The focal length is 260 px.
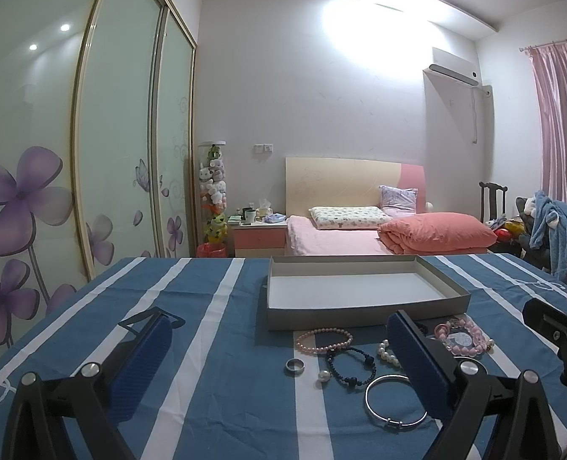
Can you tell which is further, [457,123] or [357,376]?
[457,123]

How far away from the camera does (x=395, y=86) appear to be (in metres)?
2.277

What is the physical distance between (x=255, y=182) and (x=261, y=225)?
0.507 m

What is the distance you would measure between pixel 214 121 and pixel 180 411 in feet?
8.125

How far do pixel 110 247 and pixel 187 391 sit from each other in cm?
108.6

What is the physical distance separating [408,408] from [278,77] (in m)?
2.627

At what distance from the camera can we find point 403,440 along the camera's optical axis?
0.150 metres

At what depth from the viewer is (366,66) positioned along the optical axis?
7.282 ft

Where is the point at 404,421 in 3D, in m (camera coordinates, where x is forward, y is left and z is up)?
(0.170, -0.113, -0.175)

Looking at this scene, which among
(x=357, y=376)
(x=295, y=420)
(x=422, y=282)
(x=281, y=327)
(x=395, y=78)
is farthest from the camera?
(x=395, y=78)

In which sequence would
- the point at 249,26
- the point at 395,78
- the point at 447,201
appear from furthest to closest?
the point at 447,201 > the point at 395,78 > the point at 249,26

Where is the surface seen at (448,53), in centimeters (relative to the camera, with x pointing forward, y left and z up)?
(202.8, -191.2, 209.3)

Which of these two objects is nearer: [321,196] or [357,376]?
[357,376]

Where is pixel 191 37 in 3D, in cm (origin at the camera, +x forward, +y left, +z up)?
(183.2, 85.9, 184.0)

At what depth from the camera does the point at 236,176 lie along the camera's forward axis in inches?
94.48

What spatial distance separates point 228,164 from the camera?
7.776ft

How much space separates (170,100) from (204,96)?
628mm

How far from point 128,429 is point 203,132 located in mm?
2489

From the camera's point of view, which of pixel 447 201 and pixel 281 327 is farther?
pixel 447 201

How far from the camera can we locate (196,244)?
2410 millimetres

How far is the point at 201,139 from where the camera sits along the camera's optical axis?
2295mm

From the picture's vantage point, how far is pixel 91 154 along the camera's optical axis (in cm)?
84.6

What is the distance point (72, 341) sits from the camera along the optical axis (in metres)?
0.248
